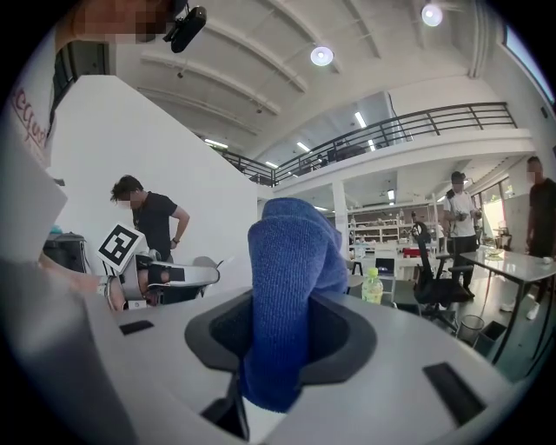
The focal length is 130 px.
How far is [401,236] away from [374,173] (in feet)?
14.157

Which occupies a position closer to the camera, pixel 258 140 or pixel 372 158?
pixel 372 158

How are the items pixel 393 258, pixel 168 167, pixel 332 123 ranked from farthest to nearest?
1. pixel 332 123
2. pixel 393 258
3. pixel 168 167

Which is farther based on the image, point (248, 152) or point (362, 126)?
point (248, 152)

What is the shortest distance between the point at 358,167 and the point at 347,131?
3.697 metres

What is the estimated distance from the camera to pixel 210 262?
169.9 centimetres

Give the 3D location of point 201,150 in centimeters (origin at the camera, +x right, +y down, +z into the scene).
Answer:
(-126.0, -113.7, 172.5)

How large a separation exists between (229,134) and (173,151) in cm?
550.2

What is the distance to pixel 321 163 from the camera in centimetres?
401.2

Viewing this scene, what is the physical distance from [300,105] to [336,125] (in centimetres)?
178.5

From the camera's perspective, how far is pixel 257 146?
5.762 m

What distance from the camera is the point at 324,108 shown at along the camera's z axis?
10.974 ft

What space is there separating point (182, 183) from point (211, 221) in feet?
2.232

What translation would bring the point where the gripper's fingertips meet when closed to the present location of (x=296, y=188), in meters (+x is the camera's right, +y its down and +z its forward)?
(0.487, -1.114, 3.805)

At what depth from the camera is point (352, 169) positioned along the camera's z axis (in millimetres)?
2733

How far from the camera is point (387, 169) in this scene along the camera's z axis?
218.7 centimetres

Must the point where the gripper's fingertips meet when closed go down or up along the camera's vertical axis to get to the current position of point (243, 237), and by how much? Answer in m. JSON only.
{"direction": "down", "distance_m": 0.206}

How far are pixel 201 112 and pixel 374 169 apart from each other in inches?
263.96

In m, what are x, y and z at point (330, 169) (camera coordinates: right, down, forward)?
(1.244, -1.352, 3.038)

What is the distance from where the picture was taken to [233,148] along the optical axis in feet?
20.762

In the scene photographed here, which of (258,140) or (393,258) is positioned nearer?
(393,258)

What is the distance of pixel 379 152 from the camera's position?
221.5 cm

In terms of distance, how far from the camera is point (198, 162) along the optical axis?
1.696 m

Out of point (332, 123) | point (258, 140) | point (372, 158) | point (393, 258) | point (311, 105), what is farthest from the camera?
point (258, 140)

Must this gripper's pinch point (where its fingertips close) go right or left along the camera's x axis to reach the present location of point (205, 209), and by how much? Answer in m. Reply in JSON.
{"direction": "left", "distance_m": 1.100}

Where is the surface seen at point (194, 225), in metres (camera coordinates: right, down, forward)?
(-1.200, 0.038, 1.616)

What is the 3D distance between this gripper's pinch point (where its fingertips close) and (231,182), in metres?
2.307
